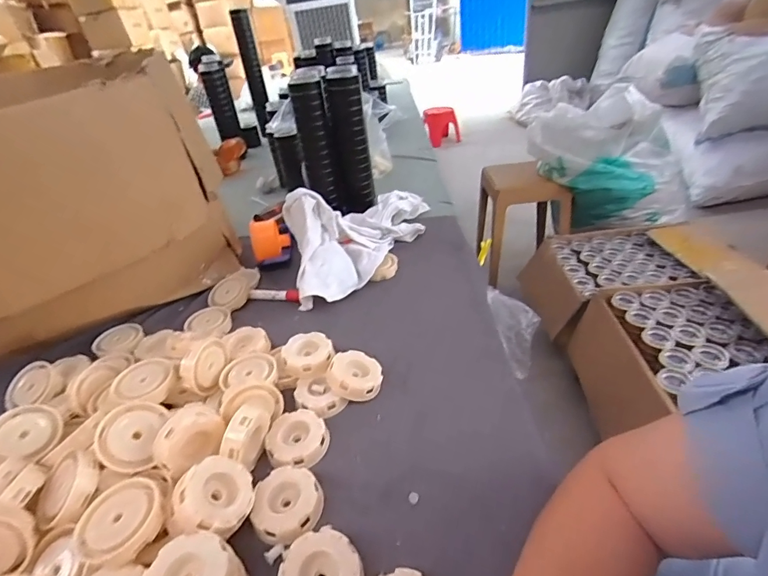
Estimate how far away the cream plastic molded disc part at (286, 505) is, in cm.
39.7
